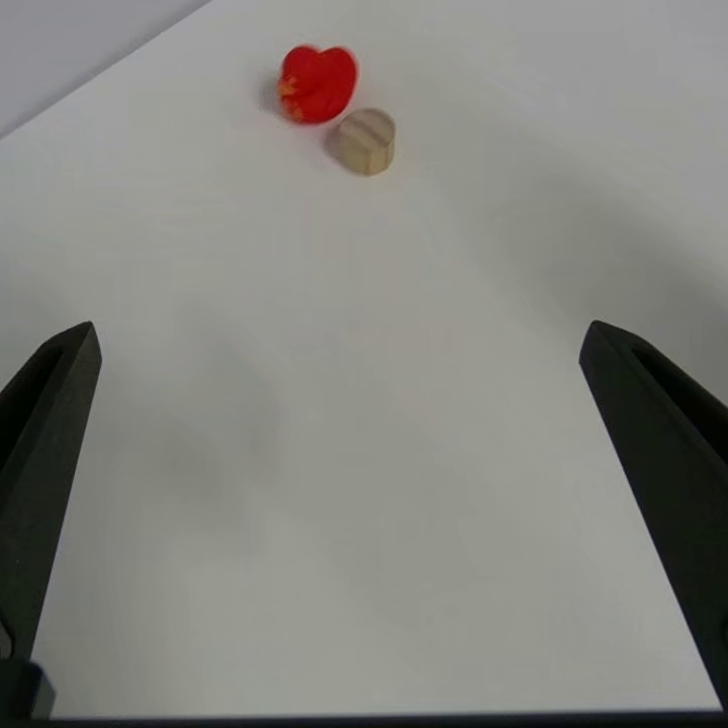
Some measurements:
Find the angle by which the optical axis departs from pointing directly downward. 23°
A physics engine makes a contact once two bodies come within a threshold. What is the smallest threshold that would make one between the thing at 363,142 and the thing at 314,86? 1.4 cm
